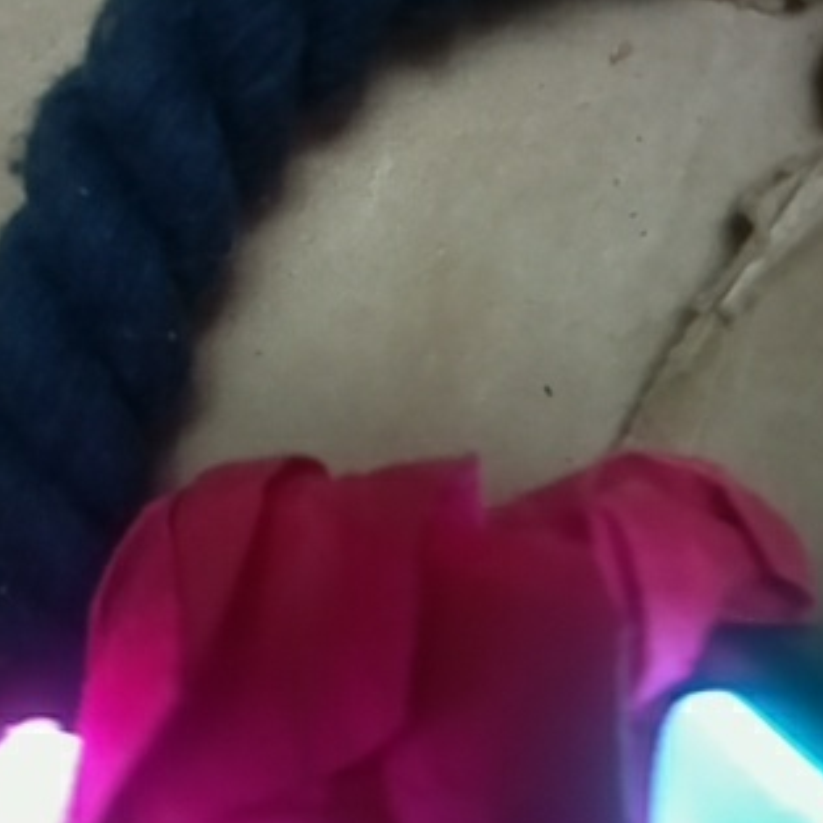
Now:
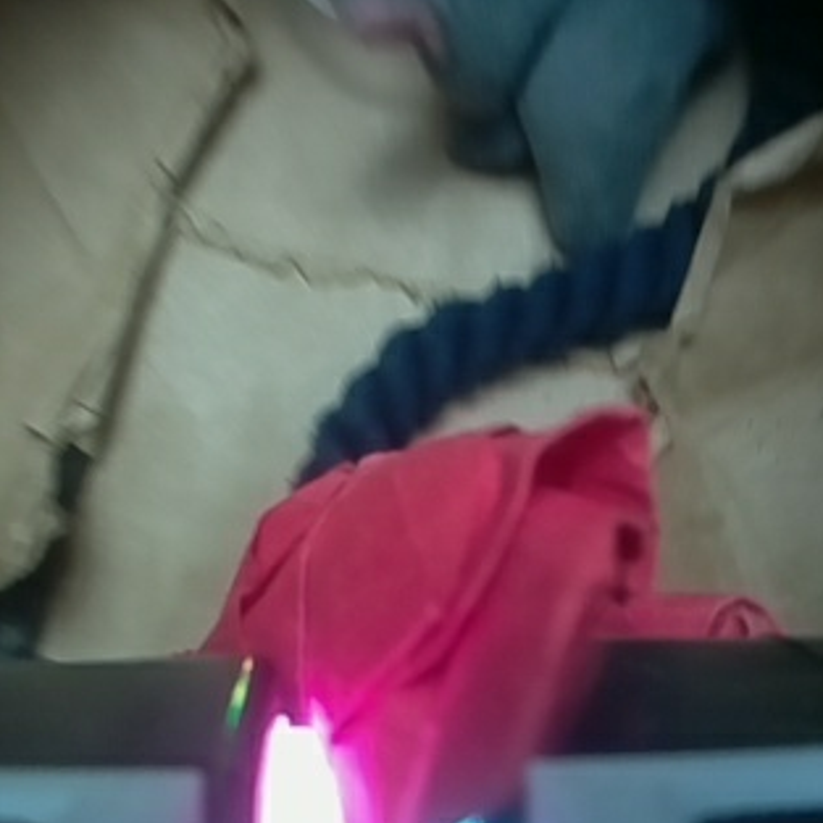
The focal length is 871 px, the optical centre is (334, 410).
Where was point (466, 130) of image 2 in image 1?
out of view
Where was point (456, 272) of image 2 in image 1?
out of view
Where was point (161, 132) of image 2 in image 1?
out of view
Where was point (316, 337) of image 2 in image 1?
out of view
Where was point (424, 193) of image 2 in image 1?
out of view
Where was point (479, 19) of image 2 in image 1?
out of view
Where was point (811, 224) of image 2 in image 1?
out of view
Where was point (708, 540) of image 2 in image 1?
out of view
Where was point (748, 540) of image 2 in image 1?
out of view
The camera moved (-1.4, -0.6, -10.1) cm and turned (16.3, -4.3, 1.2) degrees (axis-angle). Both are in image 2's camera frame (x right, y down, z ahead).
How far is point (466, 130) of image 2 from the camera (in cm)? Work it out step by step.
In image 1: out of view, so can't triangulate
Estimated depth ≈ 17.4 cm
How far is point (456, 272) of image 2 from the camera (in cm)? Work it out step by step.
In image 1: out of view, so can't triangulate
Estimated depth ≈ 18.0 cm
